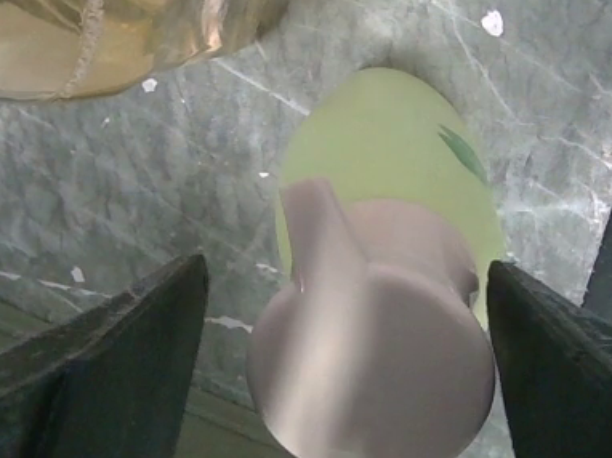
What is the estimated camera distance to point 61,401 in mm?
84

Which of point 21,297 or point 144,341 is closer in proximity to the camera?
point 144,341

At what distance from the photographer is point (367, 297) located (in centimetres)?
11.4

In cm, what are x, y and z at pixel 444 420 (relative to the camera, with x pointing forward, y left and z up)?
(12.0, -2.7, -3.6)

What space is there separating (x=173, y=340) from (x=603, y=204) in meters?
0.22

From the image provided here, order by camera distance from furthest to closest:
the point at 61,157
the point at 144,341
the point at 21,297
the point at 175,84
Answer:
the point at 21,297
the point at 61,157
the point at 175,84
the point at 144,341

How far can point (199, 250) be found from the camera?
32.4 centimetres

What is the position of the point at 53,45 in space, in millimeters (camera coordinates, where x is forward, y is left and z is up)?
(147, 58, 43)

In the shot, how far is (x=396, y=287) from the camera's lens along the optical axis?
11.3 cm

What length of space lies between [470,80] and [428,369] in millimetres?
186

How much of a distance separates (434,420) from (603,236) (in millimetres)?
203

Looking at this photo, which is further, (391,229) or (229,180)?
(229,180)

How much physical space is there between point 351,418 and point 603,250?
0.742 ft

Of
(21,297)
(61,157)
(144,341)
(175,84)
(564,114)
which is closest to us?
(144,341)

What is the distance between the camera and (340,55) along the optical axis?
276 millimetres

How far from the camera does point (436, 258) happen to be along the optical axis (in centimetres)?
12.8

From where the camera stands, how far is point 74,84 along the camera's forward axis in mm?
154

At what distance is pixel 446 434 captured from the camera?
0.12 meters

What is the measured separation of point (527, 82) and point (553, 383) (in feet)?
0.64

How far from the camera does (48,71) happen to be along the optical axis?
150mm

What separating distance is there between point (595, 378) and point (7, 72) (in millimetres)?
137

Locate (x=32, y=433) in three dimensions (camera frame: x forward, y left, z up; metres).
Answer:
(0.078, 0.032, -0.024)

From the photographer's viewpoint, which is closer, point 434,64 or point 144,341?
point 144,341
